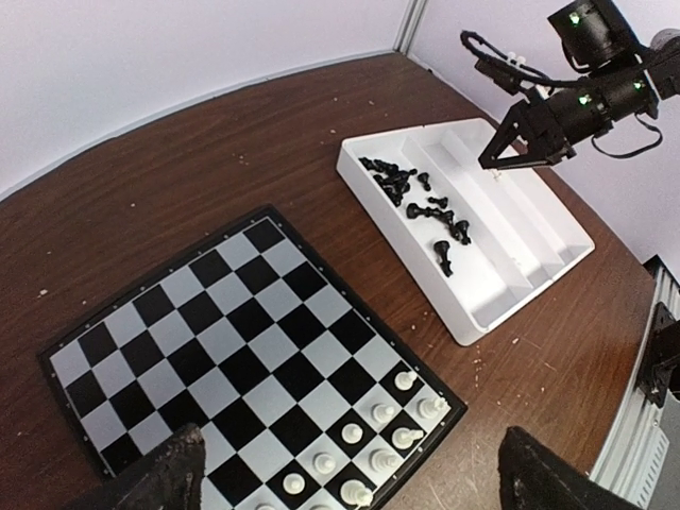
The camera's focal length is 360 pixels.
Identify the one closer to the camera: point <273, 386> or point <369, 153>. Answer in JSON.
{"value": "point <273, 386>"}
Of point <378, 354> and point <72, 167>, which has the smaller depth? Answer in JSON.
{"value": "point <378, 354>"}
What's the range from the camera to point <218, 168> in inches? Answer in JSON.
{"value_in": 15.7}
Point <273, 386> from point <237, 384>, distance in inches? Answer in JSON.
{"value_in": 1.2}
